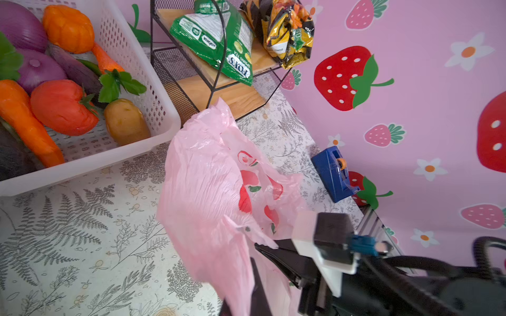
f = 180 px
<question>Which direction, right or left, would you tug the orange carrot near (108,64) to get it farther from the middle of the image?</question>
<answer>Left.</answer>
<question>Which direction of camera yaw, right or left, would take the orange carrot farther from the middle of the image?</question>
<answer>Right.</answer>
